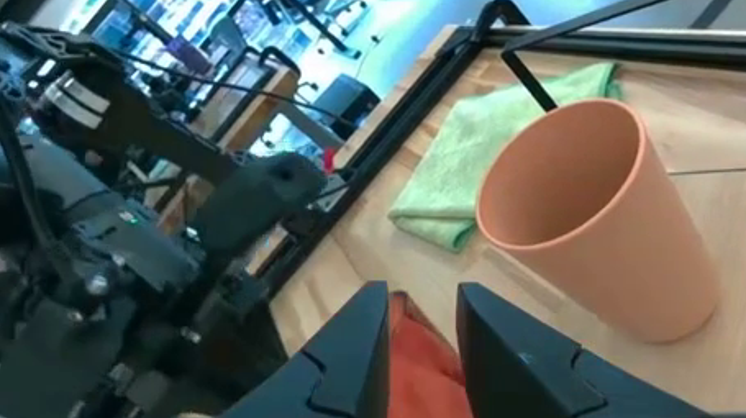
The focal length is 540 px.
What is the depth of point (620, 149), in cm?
25.8
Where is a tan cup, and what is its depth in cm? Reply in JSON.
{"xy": [600, 223], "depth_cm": 21.0}
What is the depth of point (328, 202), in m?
0.787
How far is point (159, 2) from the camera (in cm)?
407.4
